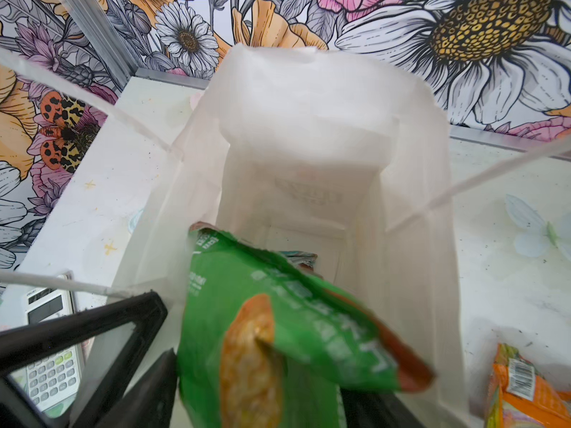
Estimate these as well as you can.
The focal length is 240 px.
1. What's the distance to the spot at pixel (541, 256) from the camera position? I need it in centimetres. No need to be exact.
approx. 36 cm
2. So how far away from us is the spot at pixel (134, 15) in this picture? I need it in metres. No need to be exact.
approx. 0.44 m
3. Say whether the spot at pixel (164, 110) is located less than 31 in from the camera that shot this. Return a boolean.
true
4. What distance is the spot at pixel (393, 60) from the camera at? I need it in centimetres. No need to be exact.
approx. 39 cm
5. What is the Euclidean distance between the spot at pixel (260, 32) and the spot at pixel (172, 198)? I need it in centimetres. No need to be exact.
approx. 38 cm
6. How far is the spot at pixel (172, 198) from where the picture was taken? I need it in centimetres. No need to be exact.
approx. 13 cm
